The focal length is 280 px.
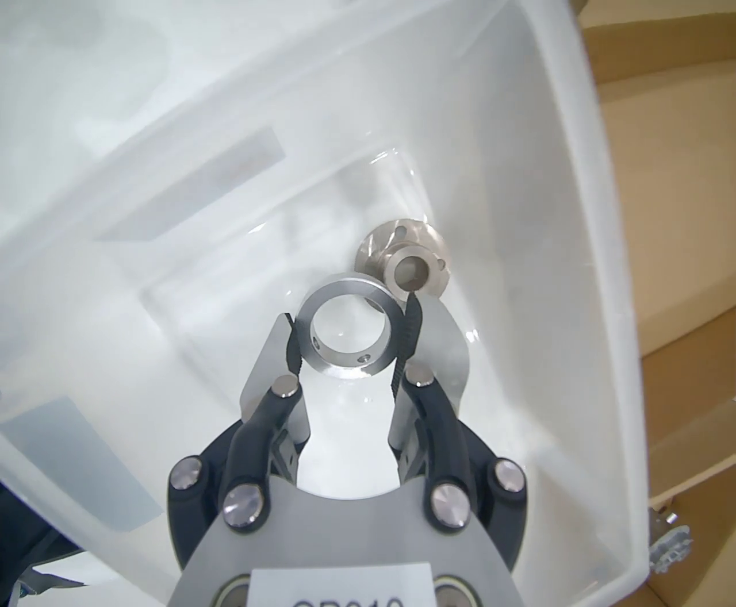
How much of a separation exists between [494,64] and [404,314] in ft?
0.470

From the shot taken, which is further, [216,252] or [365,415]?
[365,415]

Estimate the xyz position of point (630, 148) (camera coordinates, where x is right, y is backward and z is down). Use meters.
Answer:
(0.180, -0.167, -0.103)

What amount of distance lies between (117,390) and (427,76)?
0.271m

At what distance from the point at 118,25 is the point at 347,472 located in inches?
12.41

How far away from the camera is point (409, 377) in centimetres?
8.5

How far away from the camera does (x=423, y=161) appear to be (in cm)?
15.8

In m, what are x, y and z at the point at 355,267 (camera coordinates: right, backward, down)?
(-0.004, -0.170, -0.020)

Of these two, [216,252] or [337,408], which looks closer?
[216,252]

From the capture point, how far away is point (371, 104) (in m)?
0.146

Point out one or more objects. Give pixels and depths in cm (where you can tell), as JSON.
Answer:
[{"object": "clear plastic bin", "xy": [575, 229]}, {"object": "flanged bushing", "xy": [413, 271], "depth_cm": 17.0}, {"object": "steel collar ring", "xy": [345, 367]}]

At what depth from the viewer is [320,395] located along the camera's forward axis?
0.195 m

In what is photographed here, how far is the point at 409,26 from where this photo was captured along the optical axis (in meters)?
0.137

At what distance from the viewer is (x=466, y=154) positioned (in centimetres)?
15.7

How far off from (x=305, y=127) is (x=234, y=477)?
15.9cm

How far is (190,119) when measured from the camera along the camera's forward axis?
0.457 ft

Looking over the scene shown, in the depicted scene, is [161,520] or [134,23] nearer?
[134,23]

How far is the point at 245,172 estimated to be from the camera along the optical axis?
150 mm
